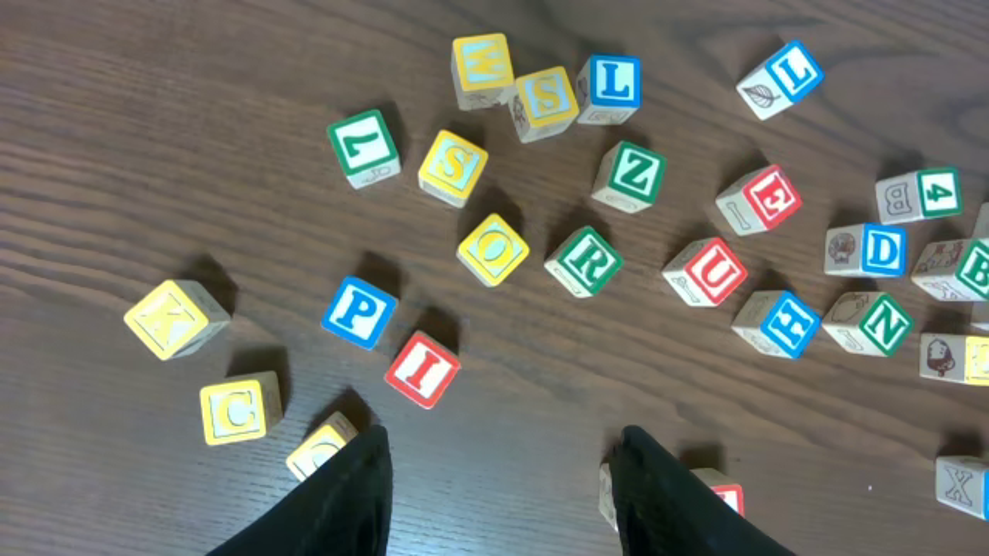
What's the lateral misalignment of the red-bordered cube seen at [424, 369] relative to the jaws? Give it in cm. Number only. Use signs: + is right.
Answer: -4
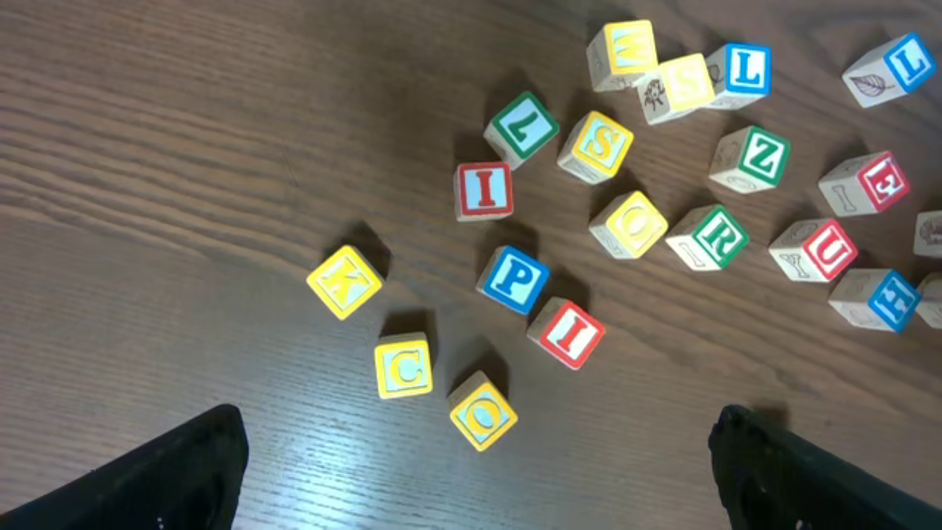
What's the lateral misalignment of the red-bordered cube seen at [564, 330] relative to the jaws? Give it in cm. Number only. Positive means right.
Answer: +5
